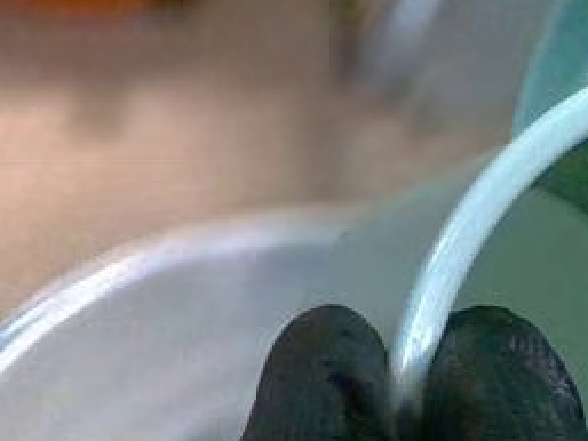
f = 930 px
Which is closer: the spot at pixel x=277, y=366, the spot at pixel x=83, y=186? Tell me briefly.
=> Should be the spot at pixel x=277, y=366.
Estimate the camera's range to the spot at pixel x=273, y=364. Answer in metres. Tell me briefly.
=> Close to 0.085 m.
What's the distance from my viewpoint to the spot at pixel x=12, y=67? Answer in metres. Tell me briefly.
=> Roughly 0.321 m.
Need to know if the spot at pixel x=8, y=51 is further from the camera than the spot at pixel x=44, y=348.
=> yes
